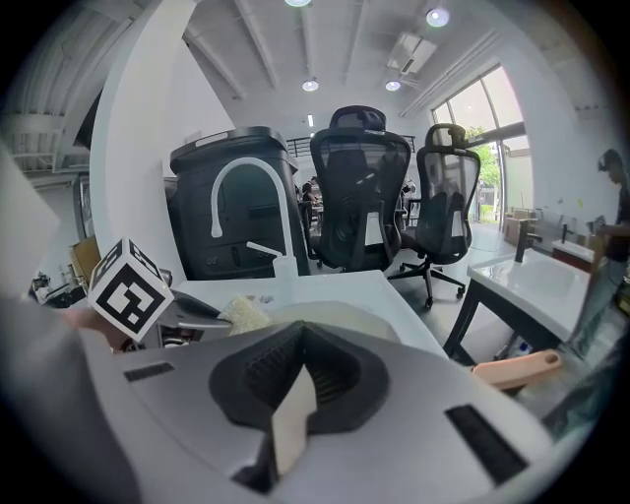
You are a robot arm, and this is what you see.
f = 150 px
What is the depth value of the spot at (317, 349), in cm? 8.5 centimeters.
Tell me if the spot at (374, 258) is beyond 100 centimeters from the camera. No.
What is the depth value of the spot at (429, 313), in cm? 76.0 centimeters.
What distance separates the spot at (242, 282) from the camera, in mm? 445 millimeters.
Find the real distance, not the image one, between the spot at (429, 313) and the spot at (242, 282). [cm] 108.2 centimeters.
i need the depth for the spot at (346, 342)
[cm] 7.3 centimeters.
